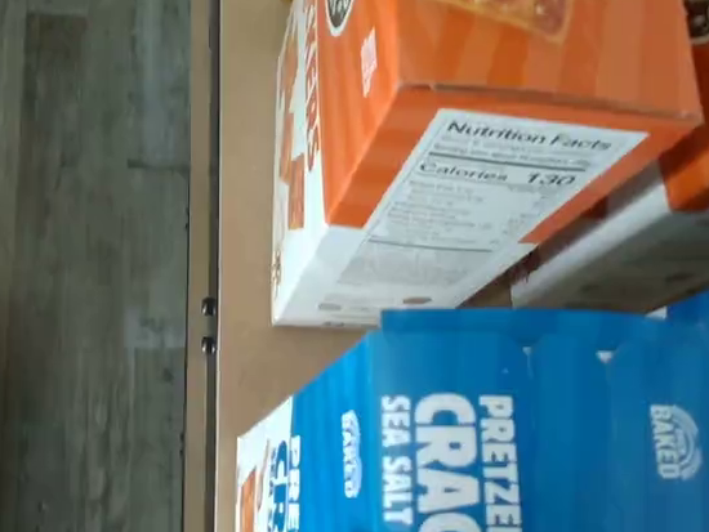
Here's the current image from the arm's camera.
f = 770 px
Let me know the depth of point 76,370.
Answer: 1017 mm
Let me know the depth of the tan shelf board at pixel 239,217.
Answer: 367 mm
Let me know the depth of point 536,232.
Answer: 235 mm
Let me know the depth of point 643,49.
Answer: 173 mm
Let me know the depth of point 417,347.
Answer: 137 mm
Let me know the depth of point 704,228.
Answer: 278 mm
